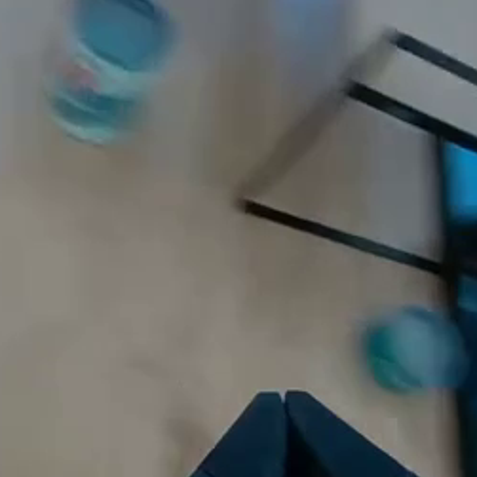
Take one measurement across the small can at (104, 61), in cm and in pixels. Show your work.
Actual size ≈ 5.9 cm
Edges: (63, 49), (156, 77)
Size in pixels = √((156 - 63)² + (77 - 49)²) = 97 px
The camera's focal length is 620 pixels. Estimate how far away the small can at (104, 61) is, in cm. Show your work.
Depth = focal length × actual size / size in pixels = 620 × 5.9 / 97 = 37.7 cm
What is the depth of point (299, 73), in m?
0.556
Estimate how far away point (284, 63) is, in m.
0.551
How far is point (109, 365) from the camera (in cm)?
38.1
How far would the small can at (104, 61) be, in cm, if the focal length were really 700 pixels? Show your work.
Depth = focal length × actual size / size in pixels = 700 × 5.9 / 97 = 42.6 cm
